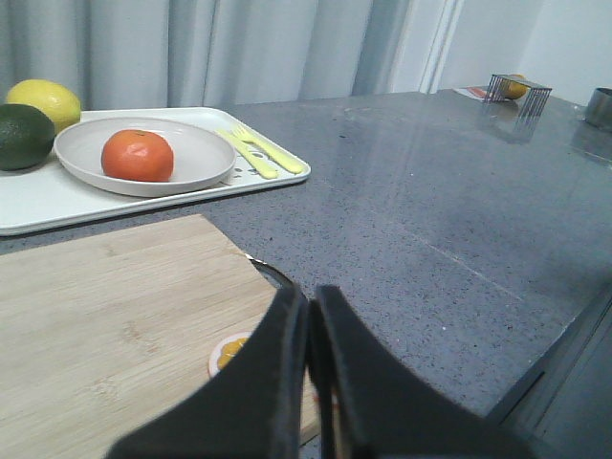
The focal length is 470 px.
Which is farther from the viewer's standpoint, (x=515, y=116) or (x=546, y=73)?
(x=546, y=73)

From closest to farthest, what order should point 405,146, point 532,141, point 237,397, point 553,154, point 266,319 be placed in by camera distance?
point 237,397, point 266,319, point 405,146, point 553,154, point 532,141

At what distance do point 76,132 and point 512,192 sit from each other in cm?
60.5

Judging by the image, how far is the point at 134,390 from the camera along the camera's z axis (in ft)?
0.903

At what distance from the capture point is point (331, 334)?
0.094 metres

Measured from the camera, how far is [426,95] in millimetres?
1236

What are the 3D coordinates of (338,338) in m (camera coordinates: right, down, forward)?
(0.006, 0.025, 0.091)

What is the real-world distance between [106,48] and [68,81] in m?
0.077

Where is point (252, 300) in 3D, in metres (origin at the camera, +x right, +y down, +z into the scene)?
(-0.041, 0.071, 0.359)

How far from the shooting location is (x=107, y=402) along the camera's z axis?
0.871ft

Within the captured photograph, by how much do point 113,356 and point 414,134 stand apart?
28.70 inches

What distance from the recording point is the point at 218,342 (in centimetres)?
31.7

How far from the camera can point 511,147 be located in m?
0.937

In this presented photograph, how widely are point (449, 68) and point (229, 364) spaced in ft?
4.453

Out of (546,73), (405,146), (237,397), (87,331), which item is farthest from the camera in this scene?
(546,73)

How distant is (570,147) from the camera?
40.24 inches

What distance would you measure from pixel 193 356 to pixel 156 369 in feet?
0.079

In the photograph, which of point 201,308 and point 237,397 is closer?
point 237,397

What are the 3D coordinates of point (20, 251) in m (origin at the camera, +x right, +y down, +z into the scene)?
(-0.219, 0.033, 0.362)

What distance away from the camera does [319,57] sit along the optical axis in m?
1.010

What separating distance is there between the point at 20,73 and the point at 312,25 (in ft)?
1.665

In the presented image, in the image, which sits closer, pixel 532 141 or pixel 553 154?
pixel 553 154

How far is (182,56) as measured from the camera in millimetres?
767
